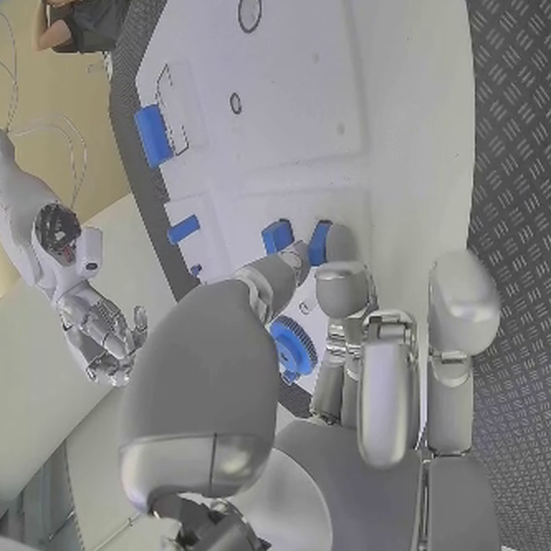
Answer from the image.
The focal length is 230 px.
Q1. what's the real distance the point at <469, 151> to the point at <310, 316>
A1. Around 15.9 centimeters.

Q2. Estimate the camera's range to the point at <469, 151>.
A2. Around 6.4 centimeters.

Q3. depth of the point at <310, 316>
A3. Around 19.9 centimeters.

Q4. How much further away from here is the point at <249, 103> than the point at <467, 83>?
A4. Around 7.8 centimeters.

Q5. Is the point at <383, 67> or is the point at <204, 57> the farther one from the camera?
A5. The point at <204, 57>.

